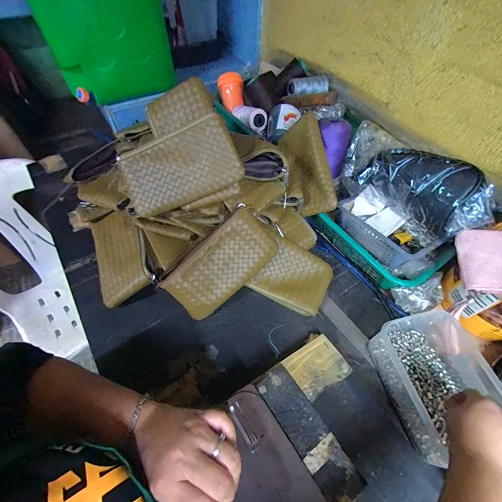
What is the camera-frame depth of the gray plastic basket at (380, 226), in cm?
51.2
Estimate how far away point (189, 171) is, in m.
0.439
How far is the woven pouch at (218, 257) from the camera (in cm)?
46.0
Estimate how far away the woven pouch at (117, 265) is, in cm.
50.0
